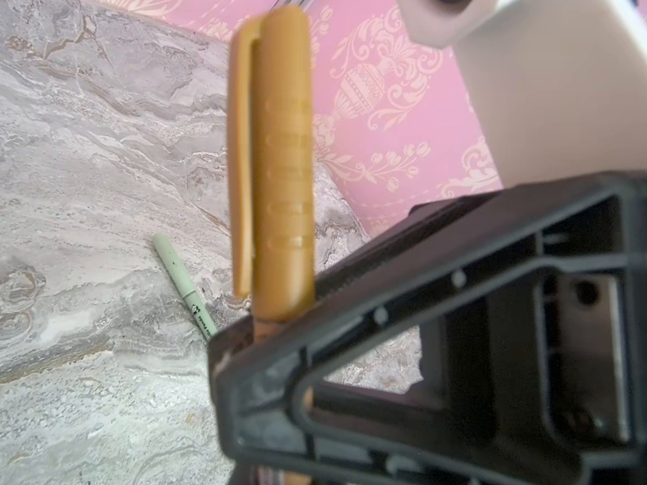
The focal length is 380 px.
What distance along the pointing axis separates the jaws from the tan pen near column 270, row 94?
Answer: 0.6 in
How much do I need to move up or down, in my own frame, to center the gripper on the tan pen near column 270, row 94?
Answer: up by 3.1 in
